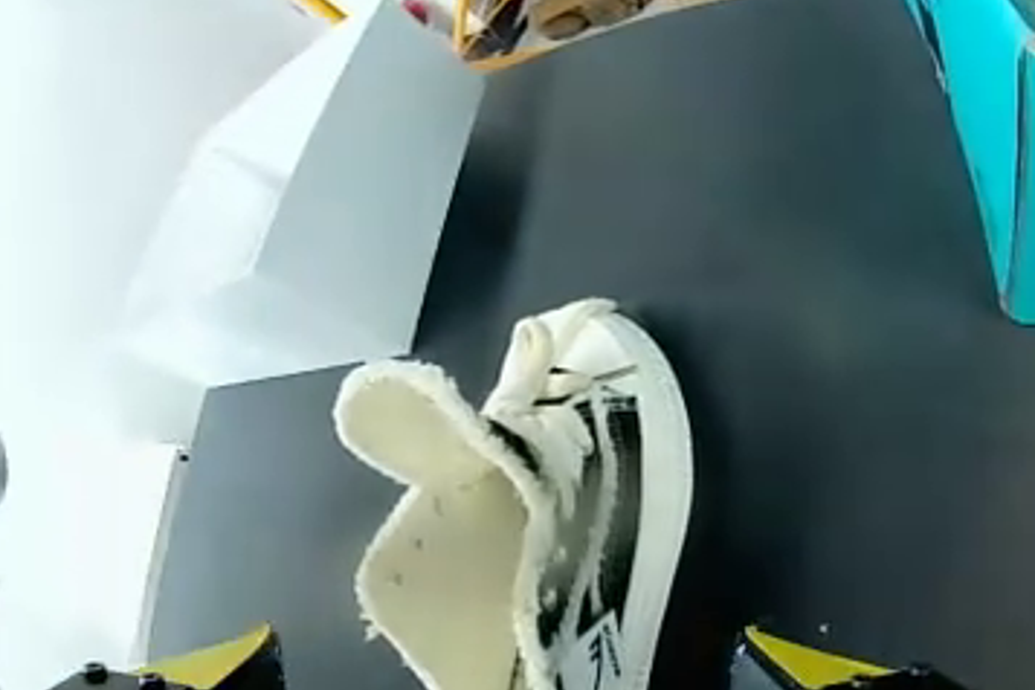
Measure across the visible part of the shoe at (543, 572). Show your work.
Physical span ≈ 14.2 cm
Opposite edges: (357, 595), (677, 557)
Span in pixels = √((677 - 357)² + (595 - 557)²) = 322 px
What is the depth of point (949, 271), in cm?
22.7
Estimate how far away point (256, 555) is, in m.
0.50
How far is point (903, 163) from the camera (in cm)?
25.4
